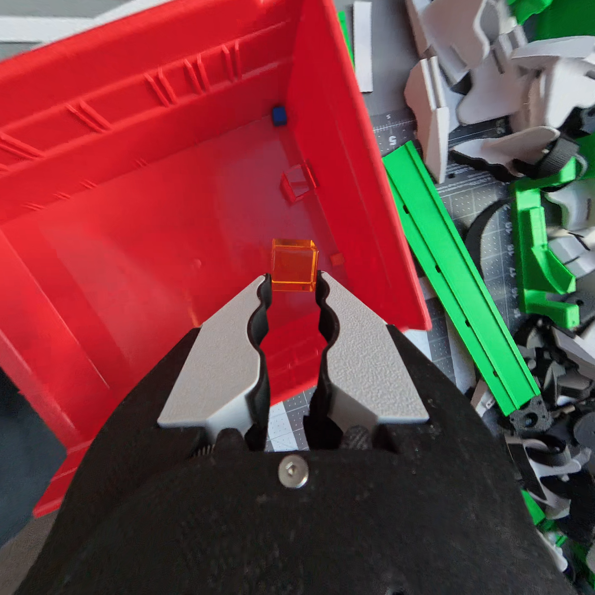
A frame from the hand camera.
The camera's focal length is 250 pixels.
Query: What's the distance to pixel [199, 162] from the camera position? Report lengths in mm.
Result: 219 millimetres
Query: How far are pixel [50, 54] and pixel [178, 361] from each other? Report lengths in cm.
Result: 15.5 centimetres
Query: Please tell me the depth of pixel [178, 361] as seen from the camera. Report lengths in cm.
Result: 8.0 centimetres
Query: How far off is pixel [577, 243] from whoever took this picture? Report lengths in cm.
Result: 26.8 centimetres
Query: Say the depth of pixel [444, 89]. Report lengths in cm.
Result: 23.0 centimetres
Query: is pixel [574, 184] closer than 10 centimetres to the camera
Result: No
